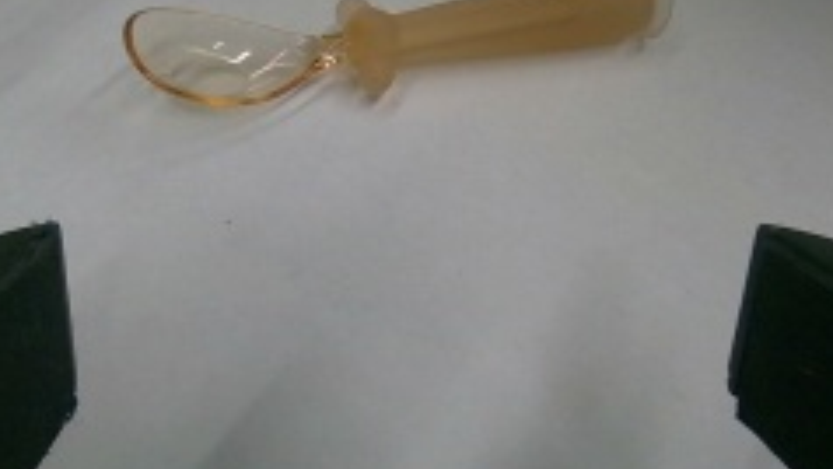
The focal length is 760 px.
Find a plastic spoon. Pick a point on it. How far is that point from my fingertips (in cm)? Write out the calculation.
Where the fingertips would meet: at (400, 260), depth ≈ 11.4 cm
Plastic spoon: at (218, 61), depth ≈ 18.3 cm
Ahead = object depth − fingertip depth = 18.3 − 11.4 = 6.9 cm
Right of the fingertips ≈ -3.8 cm
Down from the fingertips ≈ -4.3 cm
Distance = √(ahead² + right² + down²) = √(6.9² + (-3.8)² + (-4.3)²) = 9.0 cm
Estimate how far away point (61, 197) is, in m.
0.156
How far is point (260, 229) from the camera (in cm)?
15.4
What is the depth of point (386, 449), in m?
0.127
